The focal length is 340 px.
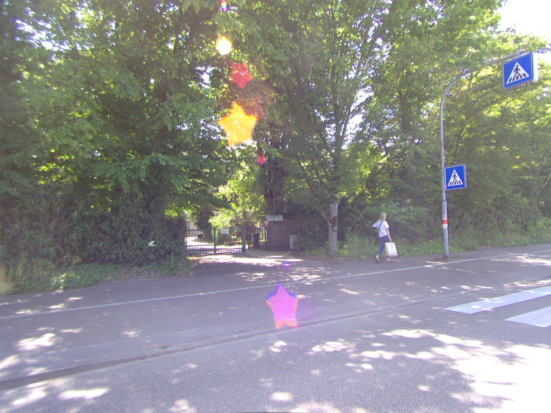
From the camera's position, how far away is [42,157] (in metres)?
8.32

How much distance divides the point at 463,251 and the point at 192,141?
10.7 metres

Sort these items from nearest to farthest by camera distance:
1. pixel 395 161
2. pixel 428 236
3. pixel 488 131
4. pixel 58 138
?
pixel 58 138
pixel 428 236
pixel 395 161
pixel 488 131

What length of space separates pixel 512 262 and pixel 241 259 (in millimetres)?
8698

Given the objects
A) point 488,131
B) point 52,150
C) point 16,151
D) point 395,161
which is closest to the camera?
point 16,151

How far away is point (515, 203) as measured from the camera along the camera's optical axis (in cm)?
2043

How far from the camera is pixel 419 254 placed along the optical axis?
12.3 metres

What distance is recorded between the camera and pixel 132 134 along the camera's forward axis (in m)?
10.2

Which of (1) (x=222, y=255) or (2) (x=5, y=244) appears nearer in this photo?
(2) (x=5, y=244)

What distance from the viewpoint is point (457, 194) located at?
17220 millimetres

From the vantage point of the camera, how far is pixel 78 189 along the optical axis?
934 cm

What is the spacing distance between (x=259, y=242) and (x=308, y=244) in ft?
29.5

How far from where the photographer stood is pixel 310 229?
1461 centimetres

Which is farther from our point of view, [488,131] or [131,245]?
[488,131]

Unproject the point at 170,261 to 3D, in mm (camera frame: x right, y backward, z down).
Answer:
(-3008, -9705, 1529)

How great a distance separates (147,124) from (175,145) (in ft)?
4.20

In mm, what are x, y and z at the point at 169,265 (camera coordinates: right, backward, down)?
(-2833, -9019, 1518)

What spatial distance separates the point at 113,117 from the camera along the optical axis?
31.9ft

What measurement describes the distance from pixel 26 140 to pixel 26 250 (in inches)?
110

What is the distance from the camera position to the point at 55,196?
854 cm

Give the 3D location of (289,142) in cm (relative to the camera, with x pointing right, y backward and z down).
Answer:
(55, -1389, -252)

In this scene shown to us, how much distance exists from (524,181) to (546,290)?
18783 mm

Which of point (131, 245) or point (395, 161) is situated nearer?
point (131, 245)
